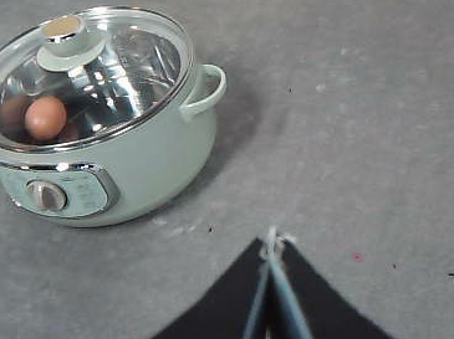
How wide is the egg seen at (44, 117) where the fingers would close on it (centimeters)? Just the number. 5.0
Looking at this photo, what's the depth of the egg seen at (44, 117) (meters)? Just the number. 0.628
